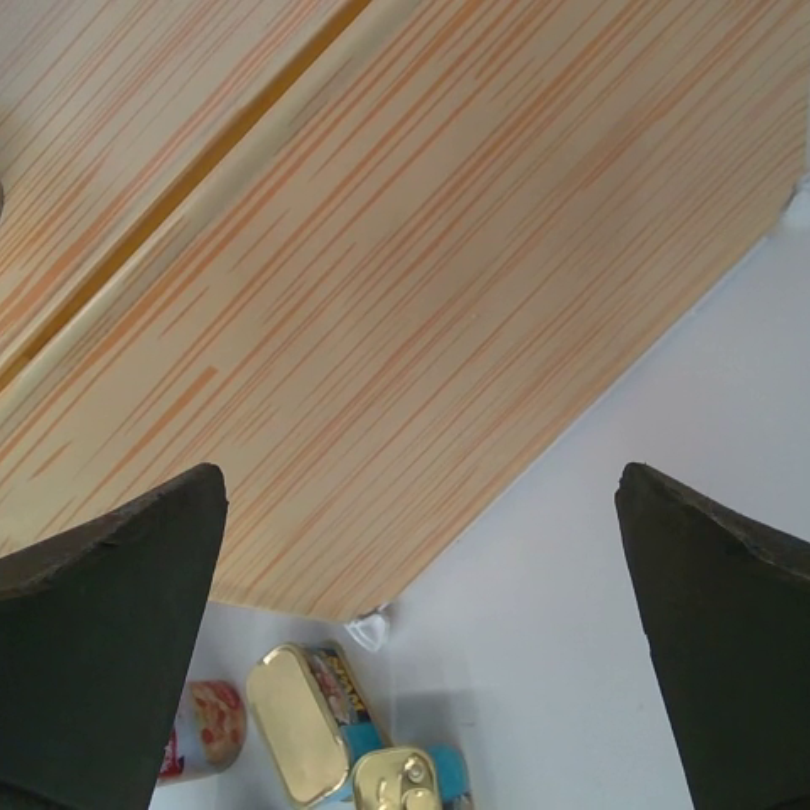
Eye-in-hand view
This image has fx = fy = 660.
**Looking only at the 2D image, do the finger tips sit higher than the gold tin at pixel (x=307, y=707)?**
Yes.

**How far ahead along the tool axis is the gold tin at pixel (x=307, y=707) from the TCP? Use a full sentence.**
Along the tool axis, the gold tin at pixel (x=307, y=707) sits beyond the tool tip by 0.028 m.

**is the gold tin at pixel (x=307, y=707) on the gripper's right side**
No.

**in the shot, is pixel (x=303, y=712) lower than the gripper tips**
Yes.

